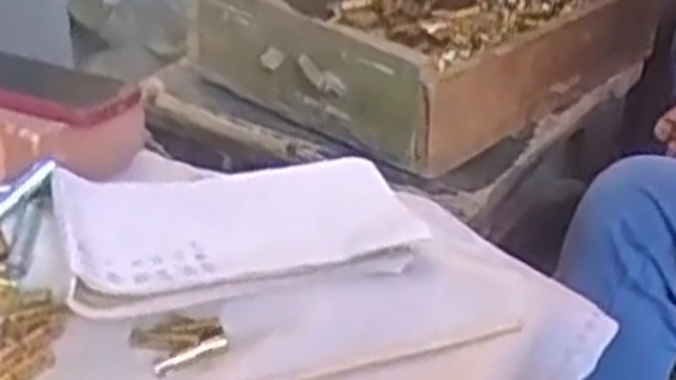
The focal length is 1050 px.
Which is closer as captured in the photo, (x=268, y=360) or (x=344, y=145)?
(x=268, y=360)

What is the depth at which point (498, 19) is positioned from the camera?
1.295 metres

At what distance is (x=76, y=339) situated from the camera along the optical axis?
587 millimetres

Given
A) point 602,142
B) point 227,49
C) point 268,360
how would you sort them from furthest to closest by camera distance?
point 602,142 → point 227,49 → point 268,360

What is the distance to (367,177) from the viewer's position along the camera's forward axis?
67.1 cm

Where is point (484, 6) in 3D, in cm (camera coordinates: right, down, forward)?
(18.5, -23.3, 131.5)

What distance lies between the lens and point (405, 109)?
97.6 centimetres

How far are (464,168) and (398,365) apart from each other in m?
0.479

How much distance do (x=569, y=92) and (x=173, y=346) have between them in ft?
2.249

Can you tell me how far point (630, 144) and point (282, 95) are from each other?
47.1 cm

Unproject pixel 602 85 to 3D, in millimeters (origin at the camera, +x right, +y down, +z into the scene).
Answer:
(303, -120, 1184)

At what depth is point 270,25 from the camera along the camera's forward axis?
3.480ft

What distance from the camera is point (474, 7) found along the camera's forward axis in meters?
1.301

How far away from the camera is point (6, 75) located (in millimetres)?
763

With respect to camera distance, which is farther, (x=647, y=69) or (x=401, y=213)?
(x=647, y=69)

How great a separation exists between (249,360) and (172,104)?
61.3 cm

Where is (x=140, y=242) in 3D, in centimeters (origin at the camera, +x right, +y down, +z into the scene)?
(-11.1, 3.0, 60.7)

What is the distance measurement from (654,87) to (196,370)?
88.6cm

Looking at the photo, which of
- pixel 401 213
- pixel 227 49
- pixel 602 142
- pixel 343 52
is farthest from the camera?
pixel 602 142

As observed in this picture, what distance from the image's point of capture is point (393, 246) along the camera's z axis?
592 mm

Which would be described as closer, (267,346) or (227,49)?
(267,346)

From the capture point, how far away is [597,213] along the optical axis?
85.8cm

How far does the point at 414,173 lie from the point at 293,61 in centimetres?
17.2
